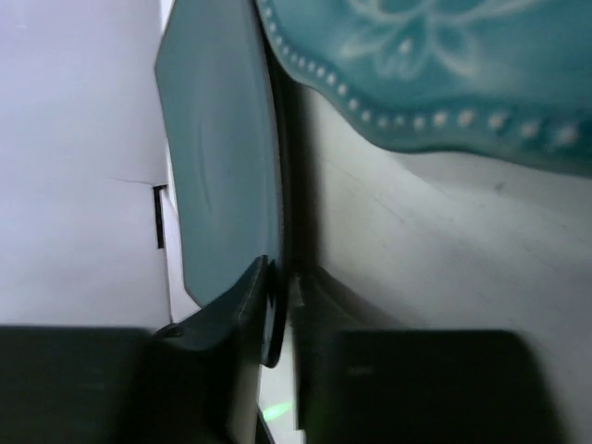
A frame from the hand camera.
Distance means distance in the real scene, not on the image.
> I'm wondering how far the spot at <203, 239> is from the spot at <83, 168>.
Around 26.6 centimetres.
> Tell me how far it is between the spot at <208, 125> and the spot at <141, 228>.
Around 33.5 centimetres.
> Work out whether the spot at <83, 168> or the spot at <141, 228> is the more distant one.
The spot at <141, 228>.
